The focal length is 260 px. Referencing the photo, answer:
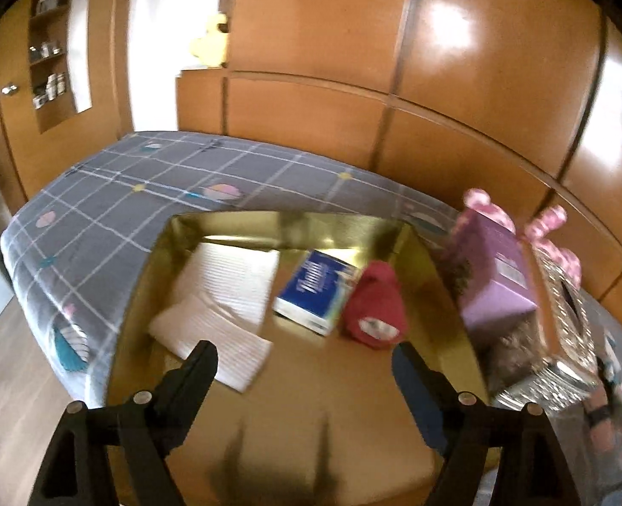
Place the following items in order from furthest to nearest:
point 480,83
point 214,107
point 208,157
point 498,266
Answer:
point 214,107 > point 208,157 > point 480,83 > point 498,266

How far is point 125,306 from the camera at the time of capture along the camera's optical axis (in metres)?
0.220

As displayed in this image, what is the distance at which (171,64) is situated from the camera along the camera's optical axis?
0.995 metres

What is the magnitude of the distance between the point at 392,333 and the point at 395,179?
0.393 m

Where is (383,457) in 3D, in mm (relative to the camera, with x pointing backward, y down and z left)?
(-156, 161, -60)

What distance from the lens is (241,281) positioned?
0.835 feet

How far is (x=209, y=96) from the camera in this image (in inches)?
22.04

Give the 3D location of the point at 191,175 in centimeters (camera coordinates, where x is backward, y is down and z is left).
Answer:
(-42.4, -14.3, 21.3)

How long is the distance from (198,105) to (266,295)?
622 mm

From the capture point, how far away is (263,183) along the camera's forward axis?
0.419 meters

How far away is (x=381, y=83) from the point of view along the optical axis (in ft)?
1.342

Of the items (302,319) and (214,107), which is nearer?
(302,319)

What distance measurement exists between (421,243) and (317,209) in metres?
0.164

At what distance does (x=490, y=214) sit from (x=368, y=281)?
0.620 feet

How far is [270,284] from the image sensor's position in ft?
0.863

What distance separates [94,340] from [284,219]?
24.5cm

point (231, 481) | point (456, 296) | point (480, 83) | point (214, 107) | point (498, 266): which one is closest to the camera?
point (231, 481)

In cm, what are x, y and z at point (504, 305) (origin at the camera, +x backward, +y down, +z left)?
(-17.5, 4.1, -16.6)

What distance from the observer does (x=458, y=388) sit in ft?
0.601

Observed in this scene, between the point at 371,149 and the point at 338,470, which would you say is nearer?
the point at 338,470

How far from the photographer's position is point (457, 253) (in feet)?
0.858

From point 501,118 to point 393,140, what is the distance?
229 millimetres

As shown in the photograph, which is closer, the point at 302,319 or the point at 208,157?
the point at 302,319
